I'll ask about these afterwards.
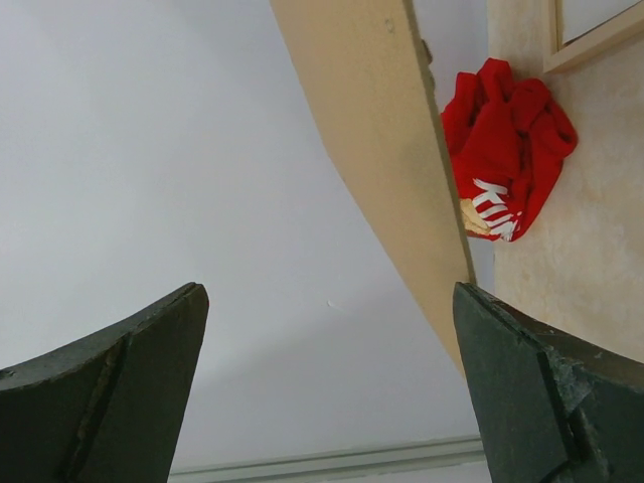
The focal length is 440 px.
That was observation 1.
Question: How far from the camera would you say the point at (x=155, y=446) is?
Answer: 4.3 in

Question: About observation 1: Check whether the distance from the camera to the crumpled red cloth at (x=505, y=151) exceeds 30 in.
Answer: no

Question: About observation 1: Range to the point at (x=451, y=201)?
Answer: 5.1 in

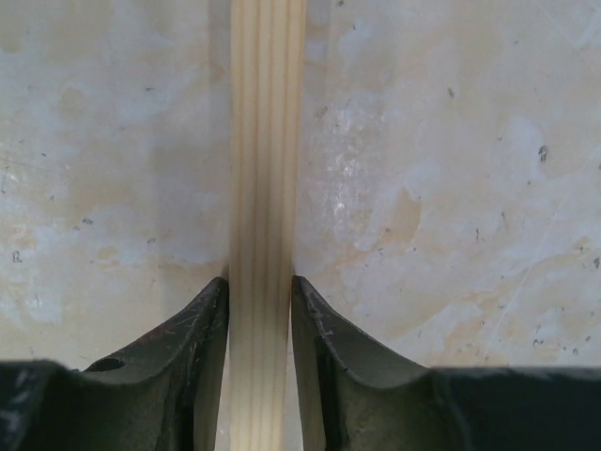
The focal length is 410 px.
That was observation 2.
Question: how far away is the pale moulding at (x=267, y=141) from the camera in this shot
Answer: 5.2 in

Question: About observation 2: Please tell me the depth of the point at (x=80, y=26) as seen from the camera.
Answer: 4.6 in

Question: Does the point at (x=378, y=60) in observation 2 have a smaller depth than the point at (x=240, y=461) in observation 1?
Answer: yes

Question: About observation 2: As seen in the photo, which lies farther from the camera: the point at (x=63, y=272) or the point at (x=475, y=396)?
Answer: the point at (x=63, y=272)

